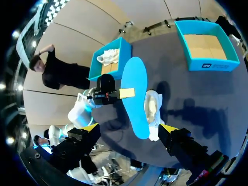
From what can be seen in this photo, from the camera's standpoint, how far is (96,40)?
1.586 meters

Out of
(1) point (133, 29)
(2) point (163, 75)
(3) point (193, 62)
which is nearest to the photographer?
(3) point (193, 62)

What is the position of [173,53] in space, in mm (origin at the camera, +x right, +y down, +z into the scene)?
(286, -269, 428)

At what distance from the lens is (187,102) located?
0.370 metres

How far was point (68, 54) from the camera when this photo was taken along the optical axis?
121.1cm

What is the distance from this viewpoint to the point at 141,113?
0.220 metres

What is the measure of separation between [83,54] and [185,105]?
2.030 meters

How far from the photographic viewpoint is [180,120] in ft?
1.252

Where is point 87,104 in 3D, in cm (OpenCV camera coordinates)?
(-19.4, 4.2, 33.8)

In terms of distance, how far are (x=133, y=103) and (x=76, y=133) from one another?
0.570 ft

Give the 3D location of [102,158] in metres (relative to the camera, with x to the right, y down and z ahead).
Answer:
(-0.392, 0.899, 0.859)

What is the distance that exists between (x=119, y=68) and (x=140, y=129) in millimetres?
382

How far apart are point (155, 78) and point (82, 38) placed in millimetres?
1880

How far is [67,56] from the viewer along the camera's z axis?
121.4 cm

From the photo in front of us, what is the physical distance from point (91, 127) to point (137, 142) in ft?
1.726

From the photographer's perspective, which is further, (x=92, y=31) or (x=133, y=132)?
(x=92, y=31)

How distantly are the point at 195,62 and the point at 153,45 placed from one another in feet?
1.153

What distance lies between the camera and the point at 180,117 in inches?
15.14

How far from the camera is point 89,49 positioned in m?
1.573

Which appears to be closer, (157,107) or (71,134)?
(71,134)

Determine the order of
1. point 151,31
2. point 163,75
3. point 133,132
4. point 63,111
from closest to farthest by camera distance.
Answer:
point 163,75, point 133,132, point 63,111, point 151,31

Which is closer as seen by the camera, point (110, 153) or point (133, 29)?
point (110, 153)

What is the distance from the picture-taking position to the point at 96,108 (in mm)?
794
